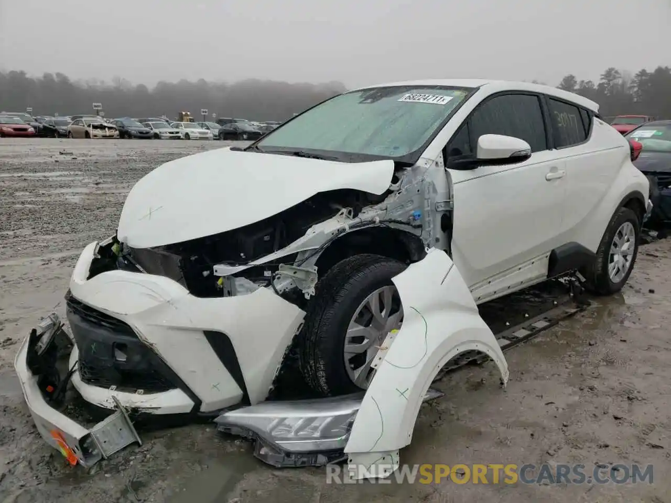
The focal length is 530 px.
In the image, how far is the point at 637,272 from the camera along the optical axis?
5.49m

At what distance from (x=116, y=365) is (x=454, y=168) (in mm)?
2018

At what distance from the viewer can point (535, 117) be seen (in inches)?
147

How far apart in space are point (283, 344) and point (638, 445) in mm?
1764

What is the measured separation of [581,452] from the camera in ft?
8.08

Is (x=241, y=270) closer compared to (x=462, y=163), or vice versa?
(x=241, y=270)

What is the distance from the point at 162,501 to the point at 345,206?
5.26 ft

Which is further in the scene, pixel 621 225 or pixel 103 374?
pixel 621 225

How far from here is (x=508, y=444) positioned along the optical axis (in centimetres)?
252

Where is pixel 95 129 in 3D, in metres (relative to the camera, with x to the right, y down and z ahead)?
(-13.56, -6.89, 29.92)

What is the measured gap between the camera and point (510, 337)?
12.3 feet

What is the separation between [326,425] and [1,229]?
20.2 feet

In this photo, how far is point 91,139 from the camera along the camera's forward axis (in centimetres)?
2905

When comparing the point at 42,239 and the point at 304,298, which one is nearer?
the point at 304,298

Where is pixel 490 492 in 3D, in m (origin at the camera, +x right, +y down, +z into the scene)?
(0.64, 1.00, 2.19)

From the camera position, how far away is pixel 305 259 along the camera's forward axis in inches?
97.7

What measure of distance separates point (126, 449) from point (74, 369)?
1.81 feet

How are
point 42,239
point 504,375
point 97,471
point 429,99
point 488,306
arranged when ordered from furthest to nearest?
1. point 42,239
2. point 488,306
3. point 429,99
4. point 504,375
5. point 97,471

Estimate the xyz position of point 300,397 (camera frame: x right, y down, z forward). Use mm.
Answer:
(-181, 761, 2748)

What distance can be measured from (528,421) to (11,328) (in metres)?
3.43

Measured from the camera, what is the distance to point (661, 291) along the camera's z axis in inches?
191

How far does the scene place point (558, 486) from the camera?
224 centimetres

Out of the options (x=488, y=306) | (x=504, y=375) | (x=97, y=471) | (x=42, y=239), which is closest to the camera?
(x=97, y=471)
